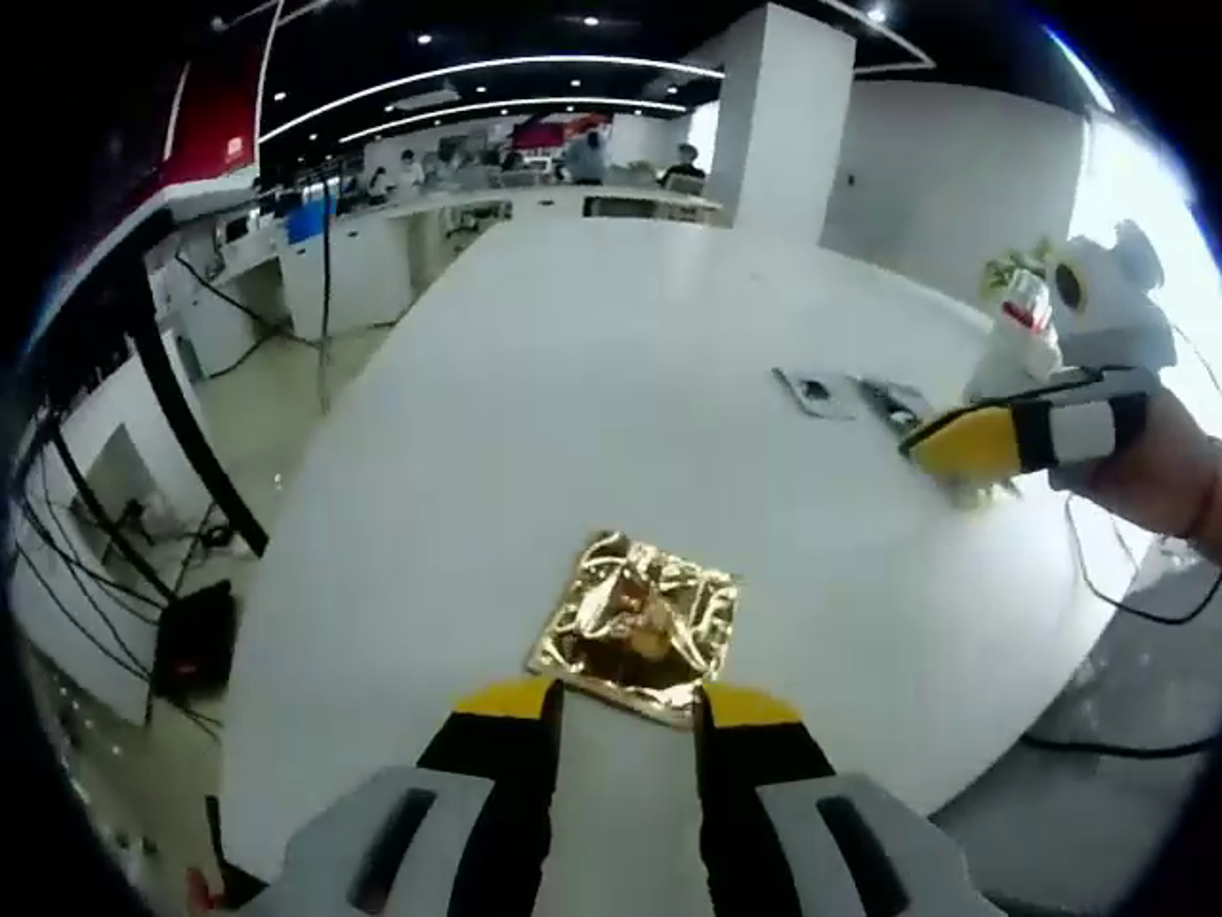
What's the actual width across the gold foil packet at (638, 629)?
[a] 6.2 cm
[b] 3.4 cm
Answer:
a
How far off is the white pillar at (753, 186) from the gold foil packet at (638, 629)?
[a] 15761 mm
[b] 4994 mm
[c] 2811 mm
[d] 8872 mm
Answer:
c
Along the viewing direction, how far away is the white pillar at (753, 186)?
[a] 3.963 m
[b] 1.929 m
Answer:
b
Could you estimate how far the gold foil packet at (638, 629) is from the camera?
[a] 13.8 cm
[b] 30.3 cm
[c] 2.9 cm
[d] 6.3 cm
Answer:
a
